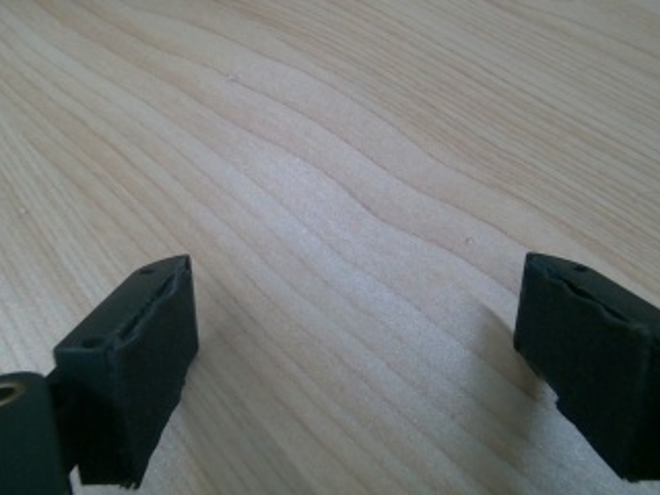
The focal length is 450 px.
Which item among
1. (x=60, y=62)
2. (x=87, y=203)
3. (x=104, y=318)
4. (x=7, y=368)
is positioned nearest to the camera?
(x=104, y=318)

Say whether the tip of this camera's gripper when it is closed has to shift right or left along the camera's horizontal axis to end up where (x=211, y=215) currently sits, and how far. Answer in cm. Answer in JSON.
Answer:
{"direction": "left", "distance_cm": 3.8}

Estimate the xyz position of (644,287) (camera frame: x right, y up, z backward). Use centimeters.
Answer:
(7.7, -1.0, -11.2)

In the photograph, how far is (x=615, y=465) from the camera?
65 millimetres

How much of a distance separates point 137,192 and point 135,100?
0.124 feet

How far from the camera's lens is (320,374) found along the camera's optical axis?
0.100 m

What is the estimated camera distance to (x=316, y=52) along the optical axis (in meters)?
0.154

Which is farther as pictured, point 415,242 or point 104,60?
point 104,60

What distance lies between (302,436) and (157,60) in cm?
12.9

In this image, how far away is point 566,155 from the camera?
13.3cm

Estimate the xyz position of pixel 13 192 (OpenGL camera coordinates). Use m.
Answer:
(-0.089, 0.015, -0.122)

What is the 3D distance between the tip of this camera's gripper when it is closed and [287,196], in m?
0.029

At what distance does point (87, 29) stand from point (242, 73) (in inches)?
2.47

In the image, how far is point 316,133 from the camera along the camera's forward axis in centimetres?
13.5

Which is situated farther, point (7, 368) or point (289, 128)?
point (289, 128)

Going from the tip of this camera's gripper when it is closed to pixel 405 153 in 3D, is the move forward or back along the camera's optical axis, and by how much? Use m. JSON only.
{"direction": "forward", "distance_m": 0.019}

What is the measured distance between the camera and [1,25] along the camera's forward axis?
15.9 centimetres

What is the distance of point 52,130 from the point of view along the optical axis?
5.27 inches

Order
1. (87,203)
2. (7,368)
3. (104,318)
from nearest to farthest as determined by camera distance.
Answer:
(104,318)
(7,368)
(87,203)

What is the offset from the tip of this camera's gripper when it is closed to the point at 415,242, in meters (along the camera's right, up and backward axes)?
(0.017, 0.008, -0.005)

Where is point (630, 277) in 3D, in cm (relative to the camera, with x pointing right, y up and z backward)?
(7.5, -0.7, -11.3)

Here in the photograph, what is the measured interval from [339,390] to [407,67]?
10.9 centimetres

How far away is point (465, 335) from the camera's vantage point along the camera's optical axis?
0.105 meters

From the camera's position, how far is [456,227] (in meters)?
0.120

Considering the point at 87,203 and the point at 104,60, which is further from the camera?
the point at 104,60

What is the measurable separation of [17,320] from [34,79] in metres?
0.087

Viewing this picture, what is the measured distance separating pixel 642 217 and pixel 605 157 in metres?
0.021
